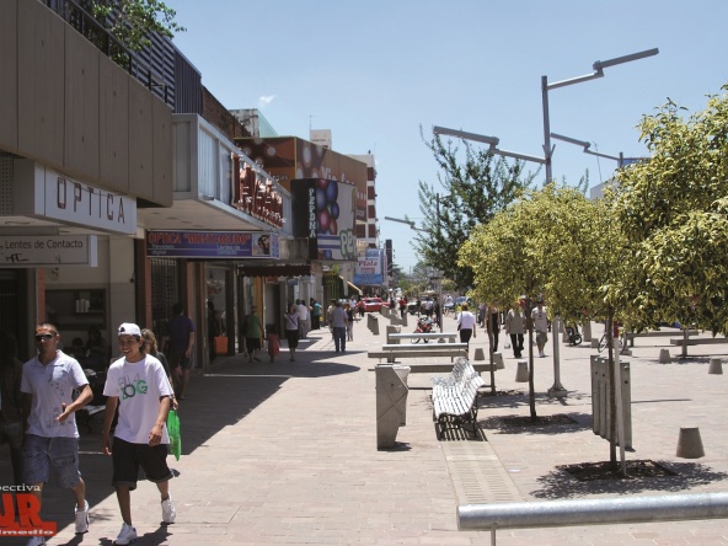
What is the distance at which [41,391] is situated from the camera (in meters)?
6.79

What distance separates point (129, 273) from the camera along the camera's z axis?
57.2ft

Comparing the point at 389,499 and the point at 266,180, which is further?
the point at 266,180

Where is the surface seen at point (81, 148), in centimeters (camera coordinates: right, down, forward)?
(-283, -125, 894)

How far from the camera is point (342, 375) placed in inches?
828

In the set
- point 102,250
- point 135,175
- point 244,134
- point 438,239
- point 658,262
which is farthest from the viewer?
point 244,134

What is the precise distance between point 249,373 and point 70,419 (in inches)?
585

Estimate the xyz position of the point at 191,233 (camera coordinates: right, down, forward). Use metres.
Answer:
(-3.33, -0.77, 17.17)

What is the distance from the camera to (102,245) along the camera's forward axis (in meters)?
17.2

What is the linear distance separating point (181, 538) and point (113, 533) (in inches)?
22.7

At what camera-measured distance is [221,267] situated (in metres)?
26.4

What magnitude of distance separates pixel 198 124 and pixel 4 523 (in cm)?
743

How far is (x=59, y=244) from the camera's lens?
9.61 meters

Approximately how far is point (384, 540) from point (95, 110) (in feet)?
17.8

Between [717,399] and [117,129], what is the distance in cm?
1053

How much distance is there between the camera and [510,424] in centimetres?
1289

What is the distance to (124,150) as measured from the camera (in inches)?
409

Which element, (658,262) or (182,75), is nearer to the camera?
(658,262)

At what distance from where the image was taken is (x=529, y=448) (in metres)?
10.9

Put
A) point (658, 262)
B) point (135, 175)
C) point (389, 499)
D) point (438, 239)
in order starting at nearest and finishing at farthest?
point (658, 262), point (389, 499), point (135, 175), point (438, 239)

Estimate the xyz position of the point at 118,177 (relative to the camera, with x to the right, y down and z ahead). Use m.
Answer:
(-2.78, -1.08, 10.09)

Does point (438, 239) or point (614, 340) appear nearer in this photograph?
point (614, 340)

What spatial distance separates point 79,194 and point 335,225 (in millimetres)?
21436
